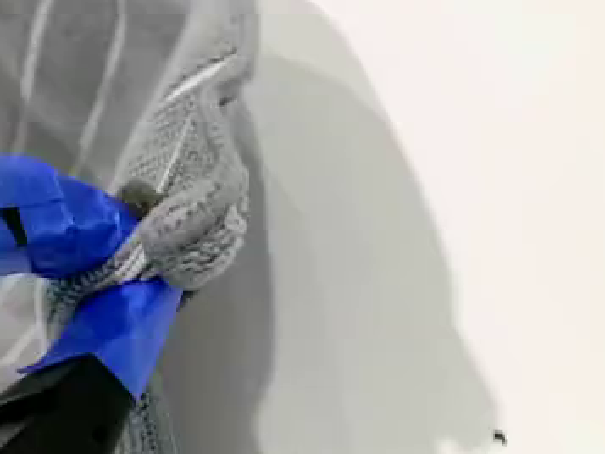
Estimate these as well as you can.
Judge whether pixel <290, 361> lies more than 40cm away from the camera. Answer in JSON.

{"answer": false}

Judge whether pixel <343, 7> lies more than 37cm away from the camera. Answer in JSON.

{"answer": false}

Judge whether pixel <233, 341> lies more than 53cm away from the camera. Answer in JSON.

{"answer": false}

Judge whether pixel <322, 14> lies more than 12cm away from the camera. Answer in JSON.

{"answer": true}

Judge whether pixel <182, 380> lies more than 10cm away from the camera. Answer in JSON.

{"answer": true}

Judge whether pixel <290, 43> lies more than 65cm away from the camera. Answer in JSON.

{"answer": false}

